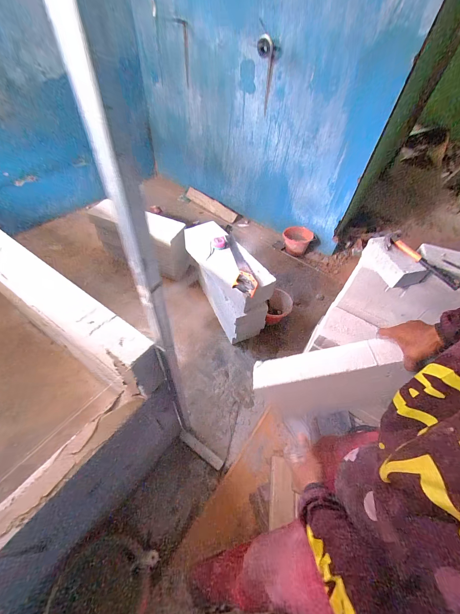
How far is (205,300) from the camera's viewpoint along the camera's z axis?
175.1 centimetres

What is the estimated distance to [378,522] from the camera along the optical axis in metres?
0.334

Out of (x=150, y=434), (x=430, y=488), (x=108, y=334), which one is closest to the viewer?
(x=430, y=488)

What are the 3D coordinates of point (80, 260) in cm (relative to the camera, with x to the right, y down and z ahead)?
(-108.6, -33.6, 188.7)

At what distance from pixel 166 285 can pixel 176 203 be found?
89.1 centimetres

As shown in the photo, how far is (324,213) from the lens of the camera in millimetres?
2000

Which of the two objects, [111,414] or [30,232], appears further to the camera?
[30,232]

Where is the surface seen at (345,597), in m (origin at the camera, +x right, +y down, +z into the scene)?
(0.133, 0.334, 0.270)

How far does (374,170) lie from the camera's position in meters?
1.819

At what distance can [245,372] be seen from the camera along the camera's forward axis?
4.990 ft

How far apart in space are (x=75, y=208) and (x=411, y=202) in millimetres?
2664

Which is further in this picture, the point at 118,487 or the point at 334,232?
the point at 334,232

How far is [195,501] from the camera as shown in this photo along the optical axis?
3.345 feet

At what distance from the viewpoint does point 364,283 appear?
1028 mm

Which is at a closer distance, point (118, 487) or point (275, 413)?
point (118, 487)

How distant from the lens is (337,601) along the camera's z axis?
0.960 ft

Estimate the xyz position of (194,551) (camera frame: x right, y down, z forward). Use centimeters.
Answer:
(-12.9, 91.0, 90.8)

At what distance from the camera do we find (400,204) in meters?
2.144

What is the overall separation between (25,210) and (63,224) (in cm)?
20.4

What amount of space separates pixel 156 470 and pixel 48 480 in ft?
1.880

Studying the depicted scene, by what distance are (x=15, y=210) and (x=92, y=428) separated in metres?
1.678

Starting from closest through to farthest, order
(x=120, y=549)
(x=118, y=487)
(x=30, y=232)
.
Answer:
(x=120, y=549) < (x=118, y=487) < (x=30, y=232)

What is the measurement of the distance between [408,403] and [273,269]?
1.905 meters
